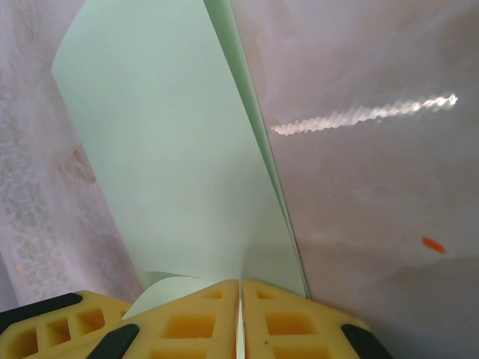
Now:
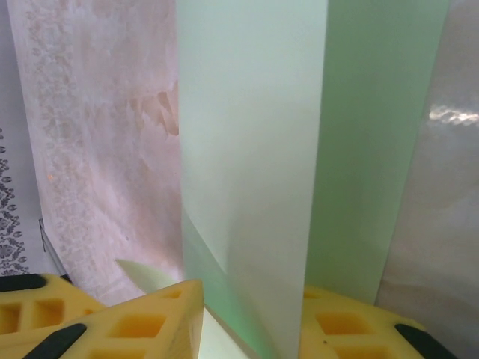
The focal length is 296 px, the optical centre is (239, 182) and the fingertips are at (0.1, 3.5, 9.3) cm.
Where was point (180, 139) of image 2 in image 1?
[98, 184]
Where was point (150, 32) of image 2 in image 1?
[54, 102]
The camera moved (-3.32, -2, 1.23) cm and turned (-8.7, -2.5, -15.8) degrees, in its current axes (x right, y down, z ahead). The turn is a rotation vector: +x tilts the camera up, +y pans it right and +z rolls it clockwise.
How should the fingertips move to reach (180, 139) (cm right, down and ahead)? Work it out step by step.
Same point in image 1: (98, 184)
Lens distortion: small
With the camera's turn undone = (98, 184) rotated by (8.7, 2.5, 15.8) degrees = (122, 103)
Parallax in x = 122 - 180 = -58 px
Pixels from centre = 122 - 239 = -117 px
Depth = (focal length * move right - pixels from centre * move ahead) / parallax = (296 * (-3.32) - (-117) * 1.23) / (-58) = (-982.72 - (-143.91)) / (-58) = -838.81 / (-58) = 14.5 cm
Right of the camera = (x - centre x) * depth / focal length = (180 - 239) * 14.5 / 296 = -2.9 cm
Down from the camera = (y - centre y) * depth / focal length = (139 - 182) * 14.5 / 296 = -2.1 cm
From the fingertips = (right, down, depth) - fingertips = (-2.9, -2.1, 14.5) - (0.1, 3.5, 9.3) = (-3.0, -5.6, 5.2) cm
Between the fingers? no
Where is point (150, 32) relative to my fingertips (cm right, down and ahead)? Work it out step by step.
Same point in image 1: (54, 102)
Lens distortion: small
With the camera's turn undone = (54, 102) rotated by (8.7, 2.5, 15.8) degrees = (96, 6)
Parallax in x = 96 - 150 = -54 px
Pixels from centre = 96 - 239 = -143 px
Depth = (focal length * move right - pixels from centre * move ahead) / parallax = (296 * (-3.32) - (-143) * 1.23) / (-54) = (-982.72 - (-175.89)) / (-54) = -806.83 / (-54) = 14.9 cm
Right of the camera ≈ -4.5 cm
Down from the camera ≈ -7.7 cm
From the fingertips = (right, down, depth) - fingertips = (-4.5, -7.7, 14.9) - (0.1, 3.5, 9.3) = (-4.6, -11.2, 5.6) cm
Between the fingers? no
